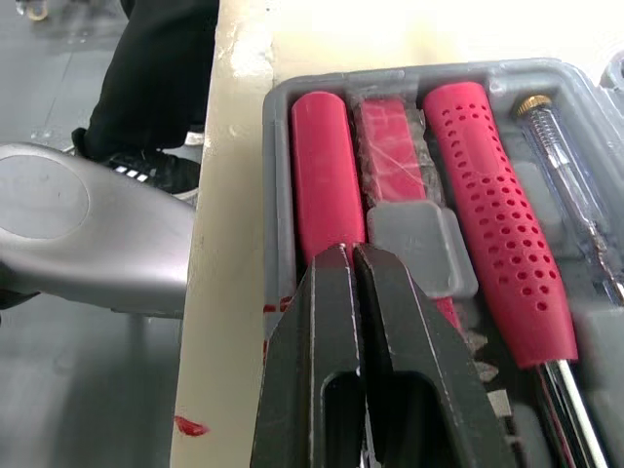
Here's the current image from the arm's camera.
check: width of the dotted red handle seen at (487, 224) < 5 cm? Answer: Yes.
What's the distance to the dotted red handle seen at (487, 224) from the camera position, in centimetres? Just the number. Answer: 10.8
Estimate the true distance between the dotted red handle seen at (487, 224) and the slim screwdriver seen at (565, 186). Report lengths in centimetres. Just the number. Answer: 3.1
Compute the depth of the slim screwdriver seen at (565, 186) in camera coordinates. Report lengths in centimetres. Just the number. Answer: 11.5
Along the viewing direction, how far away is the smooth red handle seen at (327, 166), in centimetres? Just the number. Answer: 11.3
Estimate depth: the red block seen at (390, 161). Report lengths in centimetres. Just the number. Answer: 11.7
